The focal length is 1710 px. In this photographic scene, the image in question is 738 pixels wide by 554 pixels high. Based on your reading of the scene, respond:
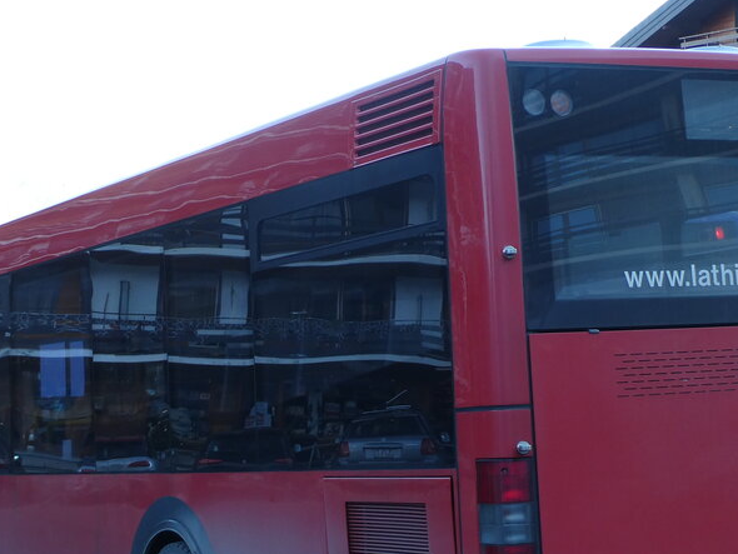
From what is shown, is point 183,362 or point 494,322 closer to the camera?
point 494,322

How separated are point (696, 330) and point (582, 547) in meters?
1.03

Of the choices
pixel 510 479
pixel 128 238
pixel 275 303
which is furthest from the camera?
pixel 128 238

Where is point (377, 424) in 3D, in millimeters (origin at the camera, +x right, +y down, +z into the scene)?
(34, 614, 7099)

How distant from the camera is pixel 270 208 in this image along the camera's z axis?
7.97 m

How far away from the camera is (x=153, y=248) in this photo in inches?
361

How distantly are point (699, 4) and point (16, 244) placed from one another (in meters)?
37.6

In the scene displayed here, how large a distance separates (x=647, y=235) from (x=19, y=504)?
5.58 metres

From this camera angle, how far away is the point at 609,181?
687 centimetres

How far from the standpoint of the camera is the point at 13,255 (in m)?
11.2

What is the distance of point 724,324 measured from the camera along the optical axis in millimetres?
7010

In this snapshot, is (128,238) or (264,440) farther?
(128,238)

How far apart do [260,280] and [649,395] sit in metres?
2.06

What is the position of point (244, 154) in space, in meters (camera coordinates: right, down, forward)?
(-0.60, -0.59, 8.32)

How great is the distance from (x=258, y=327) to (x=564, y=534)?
2035 mm

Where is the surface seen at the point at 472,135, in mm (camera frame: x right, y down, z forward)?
(399, -546, 6642)

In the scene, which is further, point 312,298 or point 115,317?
point 115,317

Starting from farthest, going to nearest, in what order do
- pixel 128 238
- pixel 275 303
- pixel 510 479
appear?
pixel 128 238 → pixel 275 303 → pixel 510 479

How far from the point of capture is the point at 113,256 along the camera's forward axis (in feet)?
31.6

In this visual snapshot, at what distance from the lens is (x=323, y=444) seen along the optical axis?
744 cm

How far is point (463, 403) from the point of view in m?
6.58

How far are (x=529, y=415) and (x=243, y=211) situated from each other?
2.24m

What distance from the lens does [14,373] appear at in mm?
10971
